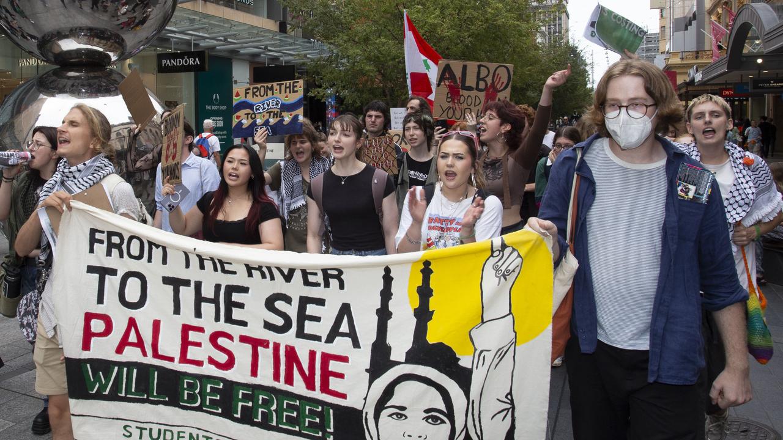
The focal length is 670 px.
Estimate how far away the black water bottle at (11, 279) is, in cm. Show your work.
Edge pixels: (10, 263), (10, 298)
True size ≈ 21.7 cm
Size in pixels = 298 − 263 = 35 px
Depth = focal length × true size ÷ size in pixels = 670 × 21.7 ÷ 35 = 415.4 cm
